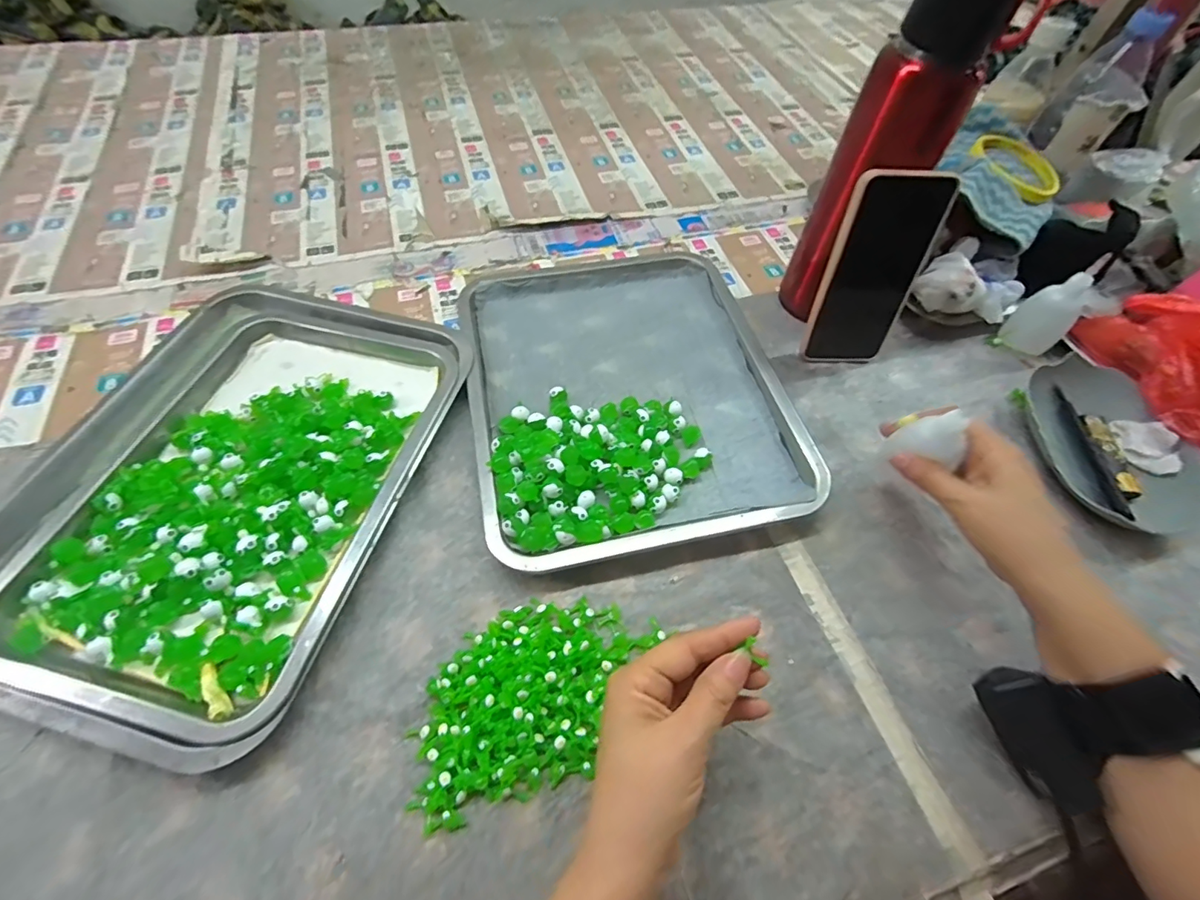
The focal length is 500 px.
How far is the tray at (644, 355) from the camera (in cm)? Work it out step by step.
Edge pixels: (482, 511), (830, 471)
Physical size ≈ 31.2 cm
Apparent size = √((830 − 482)² + (511 − 471)²) = 350 px
Depth = focal length × physical size / apparent size = 500 × 31.2 / 350 = 44.6 cm
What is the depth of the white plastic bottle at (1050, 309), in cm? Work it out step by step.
Edge pixels: (1089, 273), (1012, 350)
Physical size ≈ 10.3 cm
Apparent size = √((1089 − 1012)² + (350 − 273)²) = 109 px
Depth = focal length × physical size / apparent size = 500 × 10.3 / 109 = 47.2 cm
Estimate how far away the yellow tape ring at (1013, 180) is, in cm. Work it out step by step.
Edge pixels: (983, 134), (1053, 197)
Physical size ≈ 9.8 cm
Apparent size = √((1053 − 983)² + (197 − 134)²) = 94 px
Depth = focal length × physical size / apparent size = 500 × 9.8 / 94 = 52.1 cm
